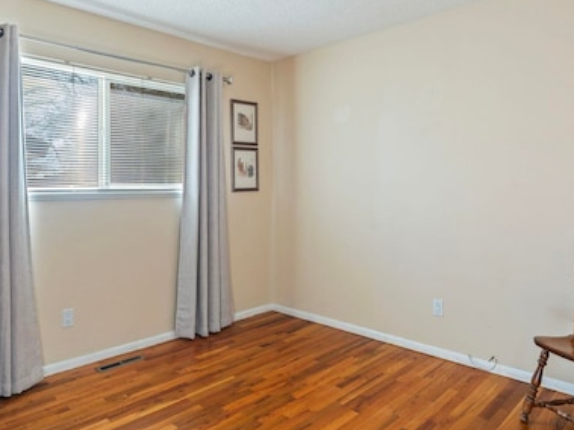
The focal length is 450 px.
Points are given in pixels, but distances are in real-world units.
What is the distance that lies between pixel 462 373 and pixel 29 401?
2.68m

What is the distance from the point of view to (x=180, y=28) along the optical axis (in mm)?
3352

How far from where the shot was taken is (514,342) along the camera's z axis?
9.83 feet

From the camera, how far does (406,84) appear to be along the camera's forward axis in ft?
11.1

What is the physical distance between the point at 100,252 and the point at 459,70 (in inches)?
111

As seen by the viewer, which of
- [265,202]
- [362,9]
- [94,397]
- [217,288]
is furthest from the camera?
[265,202]

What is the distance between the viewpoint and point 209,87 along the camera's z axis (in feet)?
11.9

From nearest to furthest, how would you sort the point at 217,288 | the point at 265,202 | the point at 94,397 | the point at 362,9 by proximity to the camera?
1. the point at 94,397
2. the point at 362,9
3. the point at 217,288
4. the point at 265,202

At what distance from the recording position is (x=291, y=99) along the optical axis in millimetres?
4196

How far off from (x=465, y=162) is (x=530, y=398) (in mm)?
1484

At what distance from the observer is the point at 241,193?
4.11m

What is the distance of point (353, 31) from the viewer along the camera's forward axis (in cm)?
352

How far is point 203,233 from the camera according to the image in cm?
358

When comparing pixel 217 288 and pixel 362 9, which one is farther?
pixel 217 288

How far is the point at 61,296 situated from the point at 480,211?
9.46 feet

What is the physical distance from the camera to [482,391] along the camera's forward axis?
281 cm

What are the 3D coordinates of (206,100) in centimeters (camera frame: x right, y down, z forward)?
(-67, -95, 362)

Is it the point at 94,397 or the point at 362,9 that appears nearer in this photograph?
the point at 94,397

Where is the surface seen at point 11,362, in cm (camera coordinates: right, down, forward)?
(-163, 87, 258)

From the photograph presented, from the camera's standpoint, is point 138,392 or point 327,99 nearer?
point 138,392

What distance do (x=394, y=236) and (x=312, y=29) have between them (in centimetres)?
175

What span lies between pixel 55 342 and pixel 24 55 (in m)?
1.88

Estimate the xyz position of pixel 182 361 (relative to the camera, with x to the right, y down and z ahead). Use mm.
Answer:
(-747, 1029, 3170)
